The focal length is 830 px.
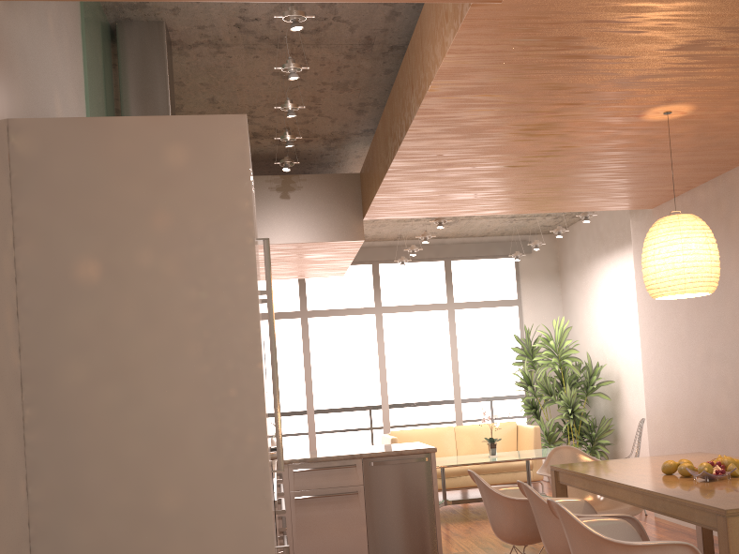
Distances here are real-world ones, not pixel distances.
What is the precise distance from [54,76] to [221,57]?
1896 millimetres

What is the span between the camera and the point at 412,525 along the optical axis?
6016mm

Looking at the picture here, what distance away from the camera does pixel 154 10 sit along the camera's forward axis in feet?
14.7

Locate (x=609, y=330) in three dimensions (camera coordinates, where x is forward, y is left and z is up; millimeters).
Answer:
(10101, -2961, -657)

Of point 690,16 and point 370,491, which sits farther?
point 370,491

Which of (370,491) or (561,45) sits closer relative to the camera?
(561,45)

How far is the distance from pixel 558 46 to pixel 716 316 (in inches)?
138

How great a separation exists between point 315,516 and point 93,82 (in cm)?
340

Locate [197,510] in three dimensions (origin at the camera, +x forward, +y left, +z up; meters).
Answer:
(2.53, 0.53, -0.72)

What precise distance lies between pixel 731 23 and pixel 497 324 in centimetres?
824

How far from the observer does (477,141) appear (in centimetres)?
498

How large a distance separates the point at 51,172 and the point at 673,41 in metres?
2.63

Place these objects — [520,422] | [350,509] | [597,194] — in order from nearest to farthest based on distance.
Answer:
[350,509] < [597,194] < [520,422]

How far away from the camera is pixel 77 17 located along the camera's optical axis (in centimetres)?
384

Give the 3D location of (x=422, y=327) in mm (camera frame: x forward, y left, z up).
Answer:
(11447, -734, -703)

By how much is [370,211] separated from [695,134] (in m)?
2.59

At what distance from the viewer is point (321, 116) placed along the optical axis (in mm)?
6256

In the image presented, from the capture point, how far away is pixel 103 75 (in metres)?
4.28

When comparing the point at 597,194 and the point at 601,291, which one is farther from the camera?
the point at 601,291

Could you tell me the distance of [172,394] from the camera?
257 cm

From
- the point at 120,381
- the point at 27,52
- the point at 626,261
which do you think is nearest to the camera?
the point at 120,381

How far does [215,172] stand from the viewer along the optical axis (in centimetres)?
269

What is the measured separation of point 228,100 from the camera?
5.82 m
